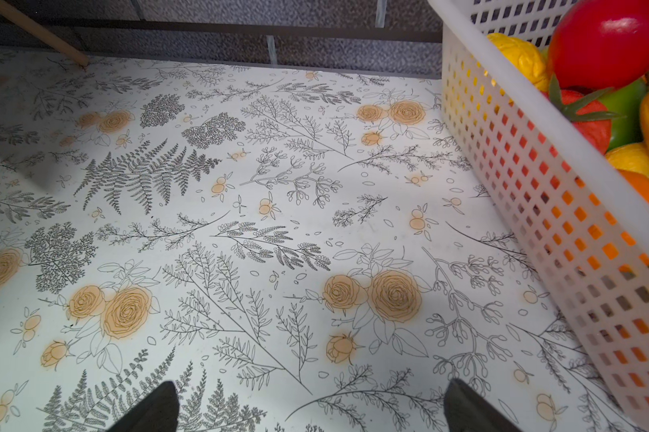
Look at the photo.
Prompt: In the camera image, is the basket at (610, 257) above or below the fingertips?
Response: above

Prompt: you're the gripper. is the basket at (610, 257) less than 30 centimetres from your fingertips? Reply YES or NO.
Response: YES

